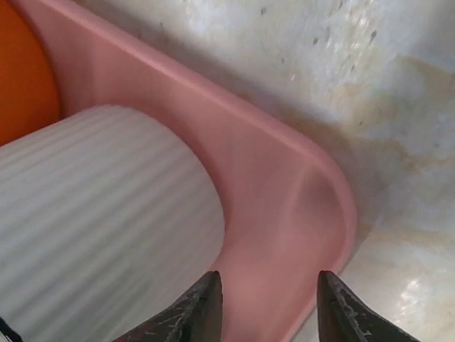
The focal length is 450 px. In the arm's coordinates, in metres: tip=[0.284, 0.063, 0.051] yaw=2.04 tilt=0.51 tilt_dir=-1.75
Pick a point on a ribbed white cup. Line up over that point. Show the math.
Ribbed white cup: pixel (65, 230)
Spot straight below the gripper: (308, 225)
Offset right in the image ≈ -0.050 m
Offset up in the image ≈ 0.024 m
Image right, in the arm's axes = (cos(yaw), sin(yaw)) = (cos(2.04), sin(2.04)) = (-0.452, 0.892)
Image up, in the arm's axes = (-sin(yaw), cos(yaw)) = (-0.892, -0.452)
Move = offset right * image right + offset up * image up = -0.050 * (-0.452, 0.892) + 0.024 * (-0.892, -0.452) = (0.001, -0.055) m
New position = tip + move = (0.284, 0.063) + (0.001, -0.055) = (0.285, 0.008) m
Length of the move = sqrt(0.001^2 + (-0.055)^2) = 0.055 m
Lined up already (within 0.02 m)? 0.055 >= 0.02, so no
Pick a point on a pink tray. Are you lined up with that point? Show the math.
Pink tray: pixel (285, 193)
Spot straight below the gripper: (308, 225)
Offset right in the image ≈ -0.010 m
Offset up in the image ≈ 0.012 m
Image right, in the arm's axes = (cos(yaw), sin(yaw)) = (cos(2.04), sin(2.04)) = (-0.452, 0.892)
Image up, in the arm's axes = (-sin(yaw), cos(yaw)) = (-0.892, -0.452)
Move = offset right * image right + offset up * image up = -0.010 * (-0.452, 0.892) + 0.012 * (-0.892, -0.452) = (-0.006, -0.014) m
New position = tip + move = (0.284, 0.063) + (-0.006, -0.014) = (0.278, 0.049) m
Length of the move = sqrt((-0.006)^2 + (-0.014)^2) = 0.015 m
Lined up (within 0.02 m)? 0.015 < 0.02, so yes
